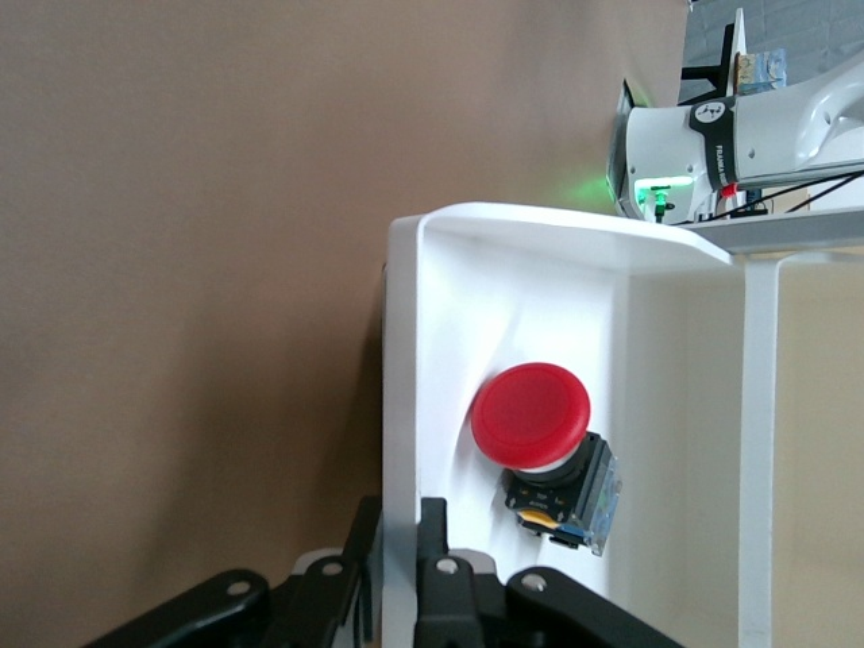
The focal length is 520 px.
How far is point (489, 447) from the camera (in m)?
0.199
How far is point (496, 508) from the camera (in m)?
0.220
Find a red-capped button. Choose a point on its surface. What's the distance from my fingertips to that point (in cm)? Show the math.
Where the fingertips would meet: pixel (403, 527), depth ≈ 16.4 cm
Red-capped button: pixel (532, 411), depth ≈ 20.1 cm
Ahead = object depth - fingertip depth = 20.1 - 16.4 = 3.7 cm
Right of the fingertips ≈ 4.7 cm
Down from the fingertips ≈ -3.1 cm
Straight-line distance = sqrt(ahead^2 + right^2 + down^2) = sqrt(3.7^2 + 4.7^2 + (-3.1)^2) = 6.7 cm
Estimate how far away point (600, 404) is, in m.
0.276
